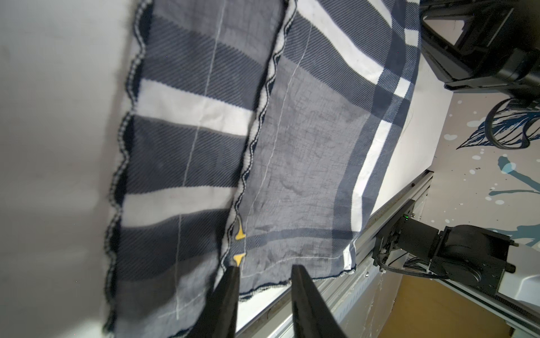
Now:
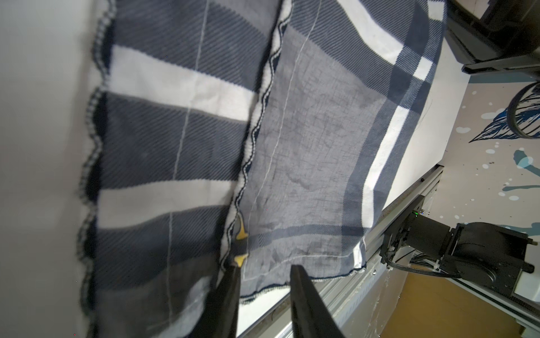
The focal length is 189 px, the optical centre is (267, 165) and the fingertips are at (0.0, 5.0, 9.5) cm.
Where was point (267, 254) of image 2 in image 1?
[262, 254]
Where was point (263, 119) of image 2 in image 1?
[260, 134]
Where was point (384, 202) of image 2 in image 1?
[372, 208]
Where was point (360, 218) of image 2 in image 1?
[350, 223]
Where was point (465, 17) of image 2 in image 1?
[440, 42]
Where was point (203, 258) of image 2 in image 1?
[206, 256]
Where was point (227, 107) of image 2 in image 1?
[230, 125]
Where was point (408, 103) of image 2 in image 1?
[391, 117]
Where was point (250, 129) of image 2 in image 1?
[248, 143]
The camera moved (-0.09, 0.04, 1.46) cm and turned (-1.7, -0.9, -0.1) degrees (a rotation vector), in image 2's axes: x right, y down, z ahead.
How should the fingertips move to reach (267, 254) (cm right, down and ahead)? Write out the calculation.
Same point in image 1: (262, 254)
Lens distortion: small
Without the rotation = (262, 254) rotated by (1.7, 0.9, 0.1) degrees = (265, 247)
Parallax in y = 247 - 254 = -7 px, too small to triangulate
Estimated depth ~ 12.6 cm
Right of the camera ~ 0.0 cm
Down from the camera ~ 5.5 cm
From the fingertips = (right, down, depth) - fingertips = (0.0, 5.5, 12.6) - (0.0, 5.0, 9.5) = (0.0, 0.5, 3.1) cm
Between the fingers? no
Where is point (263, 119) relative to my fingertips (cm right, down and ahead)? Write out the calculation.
Same point in image 1: (260, 134)
Lens distortion: small
Without the rotation = (260, 134) rotated by (1.7, 0.9, 0.1) degrees = (263, 128)
Parallax in y = 128 - 119 = 9 px, too small to triangulate
Estimated depth ~ 9.3 cm
Right of the camera ~ -0.2 cm
Down from the camera ~ -2.1 cm
From the fingertips = (right, down, depth) - fingertips = (-0.2, -2.1, 9.3) - (0.0, 5.0, 9.5) = (-0.2, -7.1, -0.2) cm
Between the fingers? no
